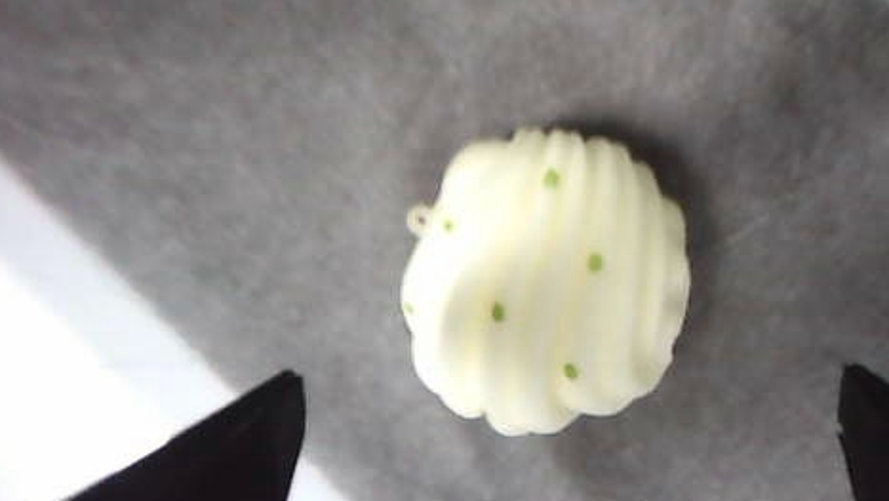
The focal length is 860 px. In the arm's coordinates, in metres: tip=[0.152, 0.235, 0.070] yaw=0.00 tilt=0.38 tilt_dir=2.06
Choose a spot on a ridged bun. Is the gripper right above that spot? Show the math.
Ridged bun: at (547, 279)
Spot straight below the gripper: (604, 356)
Offset right in the image ≈ -0.010 m
Offset up in the image ≈ 0.013 m
Image right, in the arm's axes = (cos(yaw), sin(yaw)) = (cos(0.00), sin(0.00)) = (1.000, 0.000)
Image up, in the arm's axes = (-sin(yaw), cos(yaw)) = (0.000, 1.000)
Move = offset right × image right + offset up × image up = -0.010 × (1.000, 0.000) + 0.013 × (0.000, 1.000) = (-0.010, 0.013) m
Goal = tip + move = (0.152, 0.235) + (-0.010, 0.013) = (0.142, 0.248) m
Length of the move = √((-0.010)² + 0.013²) = 0.016 m
Lined up (within 0.02 m)? 0.016 < 0.02, so yes
